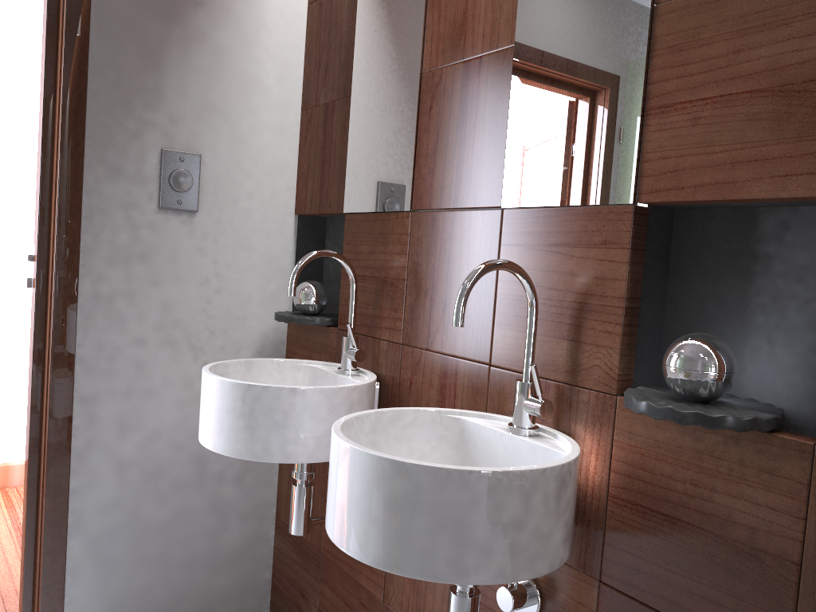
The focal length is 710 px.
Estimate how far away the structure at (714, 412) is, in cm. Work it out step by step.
Edges: (623, 403), (784, 417)
True size ≈ 24.1 cm
Size in pixels = √((784 − 623)² + (417 − 403)²) = 162 px
Depth = focal length × true size ÷ size in pixels = 710 × 24.1 ÷ 162 = 105.6 cm
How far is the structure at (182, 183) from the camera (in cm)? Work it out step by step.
Edges: (181, 151), (178, 210)
True size ≈ 16.4 cm
Size in pixels = √((181 − 178)² + (210 − 151)²) = 59 px
Depth = focal length × true size ÷ size in pixels = 710 × 16.4 ÷ 59 = 197.4 cm
